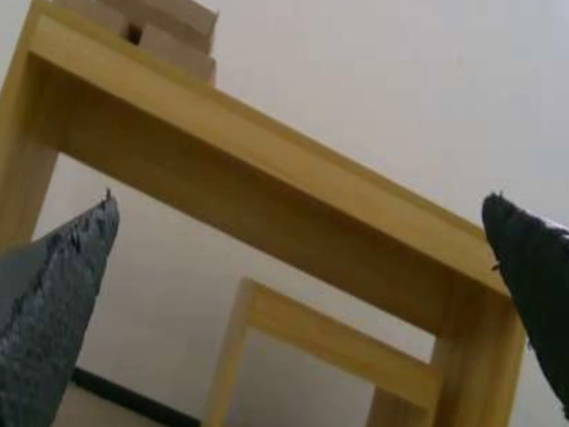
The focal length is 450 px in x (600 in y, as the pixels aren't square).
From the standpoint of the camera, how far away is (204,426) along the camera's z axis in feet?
4.54

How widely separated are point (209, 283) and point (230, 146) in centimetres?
69.9

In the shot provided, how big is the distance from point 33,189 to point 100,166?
0.19 metres

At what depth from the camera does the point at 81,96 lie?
1.29 meters

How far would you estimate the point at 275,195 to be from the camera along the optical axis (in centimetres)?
140.2

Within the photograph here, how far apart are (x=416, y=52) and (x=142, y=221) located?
4.008 ft

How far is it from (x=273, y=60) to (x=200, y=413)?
104.8 cm

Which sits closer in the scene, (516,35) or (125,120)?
(125,120)

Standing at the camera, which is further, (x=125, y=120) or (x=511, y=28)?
(x=511, y=28)

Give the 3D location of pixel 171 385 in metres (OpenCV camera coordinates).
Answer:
(-0.411, 0.471, 1.621)

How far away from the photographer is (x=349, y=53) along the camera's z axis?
5.971 ft

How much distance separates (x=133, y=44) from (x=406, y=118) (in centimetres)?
114.9

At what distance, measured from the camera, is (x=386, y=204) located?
3.809ft

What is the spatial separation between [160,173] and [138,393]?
63.8 cm

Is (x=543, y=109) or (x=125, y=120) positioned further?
(x=543, y=109)

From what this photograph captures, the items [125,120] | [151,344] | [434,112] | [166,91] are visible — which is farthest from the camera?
[434,112]

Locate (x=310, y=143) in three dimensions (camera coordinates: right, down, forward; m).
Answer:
(0.065, -0.131, 1.116)

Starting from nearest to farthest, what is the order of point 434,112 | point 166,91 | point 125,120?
point 166,91, point 125,120, point 434,112

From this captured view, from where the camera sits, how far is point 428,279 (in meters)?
1.50

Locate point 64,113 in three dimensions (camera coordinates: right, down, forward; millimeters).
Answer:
(-654, -223, 1300)

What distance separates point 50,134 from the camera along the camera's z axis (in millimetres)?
1253

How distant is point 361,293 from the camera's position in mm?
1498

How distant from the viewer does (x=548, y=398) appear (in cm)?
190.2
